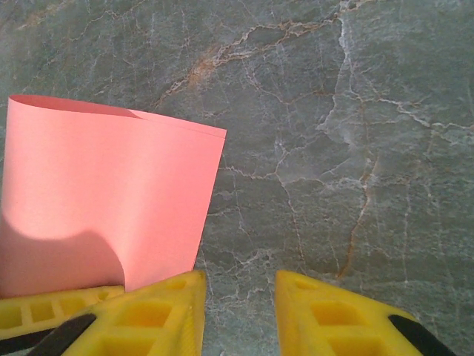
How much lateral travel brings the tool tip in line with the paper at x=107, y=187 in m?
Left 0.057 m.
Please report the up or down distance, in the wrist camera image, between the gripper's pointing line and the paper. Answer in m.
Up 0.014 m.
